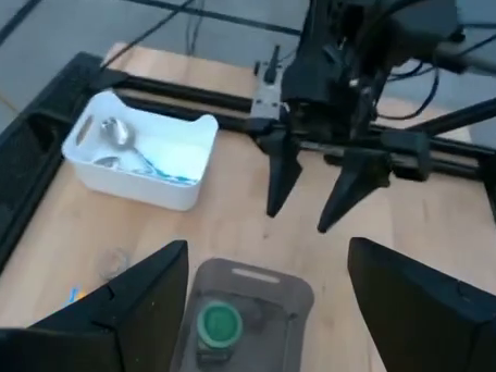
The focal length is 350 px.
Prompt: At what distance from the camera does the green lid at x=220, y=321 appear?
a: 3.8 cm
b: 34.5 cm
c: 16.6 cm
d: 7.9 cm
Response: b

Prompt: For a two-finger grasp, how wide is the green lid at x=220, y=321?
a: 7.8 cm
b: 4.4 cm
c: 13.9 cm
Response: b

